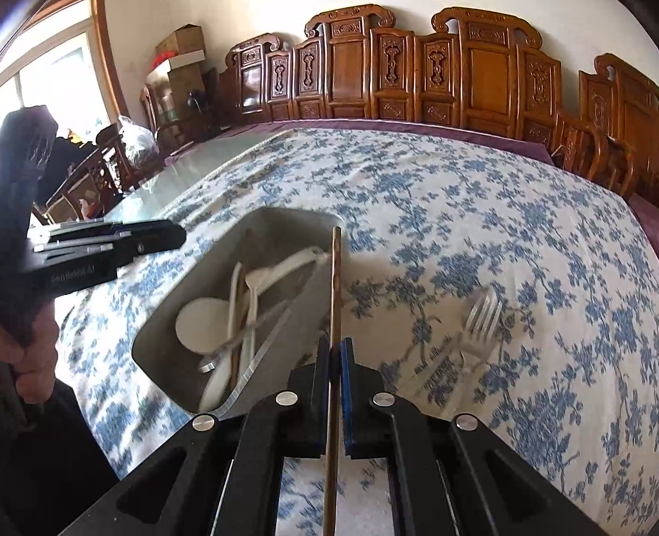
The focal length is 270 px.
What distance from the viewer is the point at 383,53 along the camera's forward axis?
97.7 centimetres

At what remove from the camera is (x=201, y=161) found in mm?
701

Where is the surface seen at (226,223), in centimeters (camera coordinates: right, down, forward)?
(-15.8, -6.8, 38.2)

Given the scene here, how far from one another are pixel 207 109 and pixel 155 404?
1955 millimetres

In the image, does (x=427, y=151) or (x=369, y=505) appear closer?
(x=369, y=505)

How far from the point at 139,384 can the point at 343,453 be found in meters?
0.207

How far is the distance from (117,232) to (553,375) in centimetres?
34.0

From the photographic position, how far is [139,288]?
30.6 centimetres

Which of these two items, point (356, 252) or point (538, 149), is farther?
point (538, 149)

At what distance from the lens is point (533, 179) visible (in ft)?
1.251

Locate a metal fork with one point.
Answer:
(480, 320)

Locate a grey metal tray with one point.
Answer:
(283, 222)

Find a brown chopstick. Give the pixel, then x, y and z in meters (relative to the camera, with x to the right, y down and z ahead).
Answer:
[334, 292], at (0.003, 0.013, 0.147)

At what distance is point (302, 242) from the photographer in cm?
29.3

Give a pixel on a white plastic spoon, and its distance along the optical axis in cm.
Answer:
(201, 323), 21.5 cm

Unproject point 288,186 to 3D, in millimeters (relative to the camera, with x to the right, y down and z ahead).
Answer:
(-69, -137, 432)

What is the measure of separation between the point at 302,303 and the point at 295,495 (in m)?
0.138

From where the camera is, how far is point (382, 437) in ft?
0.211

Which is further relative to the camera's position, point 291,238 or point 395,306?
point 291,238

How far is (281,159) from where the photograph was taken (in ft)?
1.790

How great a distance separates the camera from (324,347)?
0.112 meters
